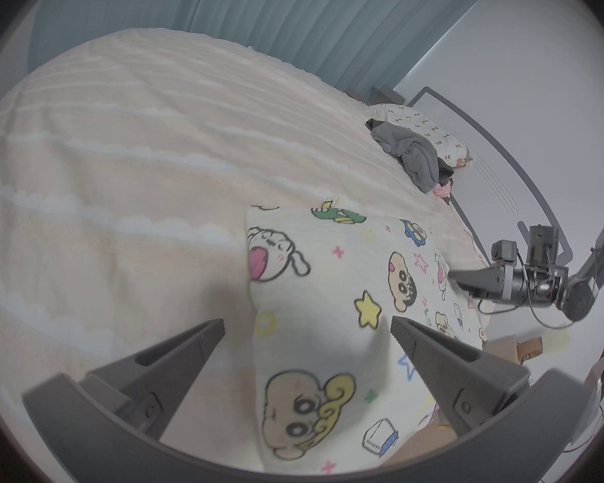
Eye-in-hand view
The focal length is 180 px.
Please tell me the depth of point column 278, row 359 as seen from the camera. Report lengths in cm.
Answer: 7.0cm
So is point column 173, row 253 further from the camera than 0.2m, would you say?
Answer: no
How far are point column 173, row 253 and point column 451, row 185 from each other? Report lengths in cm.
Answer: 106.9cm
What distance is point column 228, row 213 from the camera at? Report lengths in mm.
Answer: 134mm
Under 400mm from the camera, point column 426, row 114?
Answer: no
